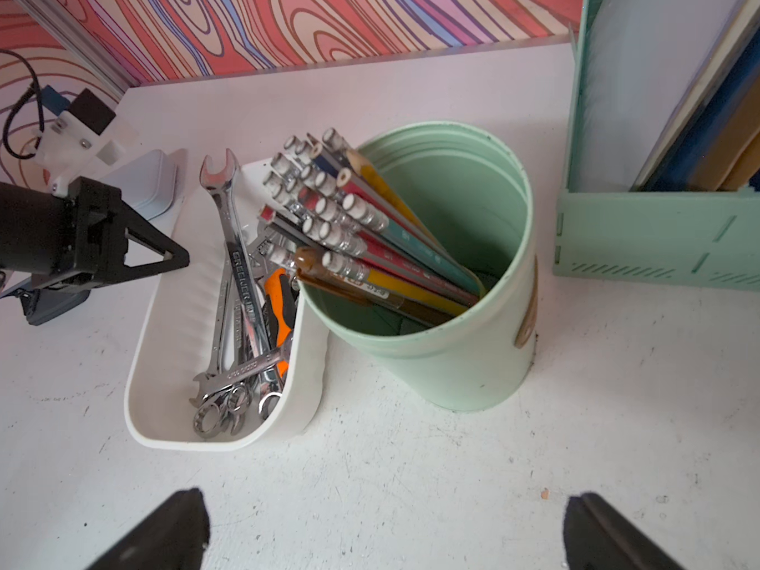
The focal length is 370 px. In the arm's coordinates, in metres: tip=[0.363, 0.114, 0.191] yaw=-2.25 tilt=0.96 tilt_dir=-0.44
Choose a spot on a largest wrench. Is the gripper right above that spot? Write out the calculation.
Largest wrench: at (219, 183)
Where the gripper would land: (480, 506)
Gap right in the picture ≈ -0.223 m
Gap up in the picture ≈ 0.265 m
Picture right, in the arm's axes = (cos(yaw), sin(yaw)) = (cos(-2.25), sin(-2.25)) = (-0.628, -0.778)
Picture up, in the arm's axes = (-sin(yaw), cos(yaw)) = (0.778, -0.628)
Move = gap right * picture right + gap up * picture up = -0.223 * (-0.628, -0.778) + 0.265 * (0.778, -0.628) = (0.346, 0.007) m
New position = tip + move = (0.363, 0.114) + (0.346, 0.007) = (0.709, 0.121) m
Distance to move = sqrt(0.346^2 + 0.007^2) = 0.346 m
Lined up (within 0.02 m)? 0.346 >= 0.02, so no
